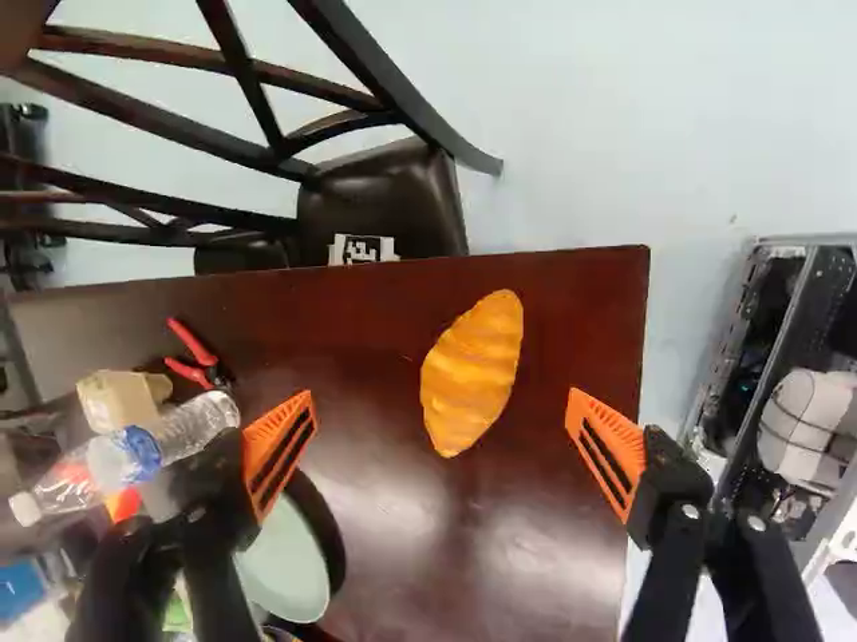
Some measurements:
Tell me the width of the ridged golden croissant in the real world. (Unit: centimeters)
About 6.2 centimeters.

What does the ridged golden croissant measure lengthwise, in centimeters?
About 13.0 centimeters.

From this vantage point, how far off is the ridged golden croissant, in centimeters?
About 21.4 centimeters.

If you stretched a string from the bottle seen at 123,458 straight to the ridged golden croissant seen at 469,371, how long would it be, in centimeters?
About 34.0 centimeters.

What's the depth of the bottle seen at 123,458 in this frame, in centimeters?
About 29.4 centimeters.

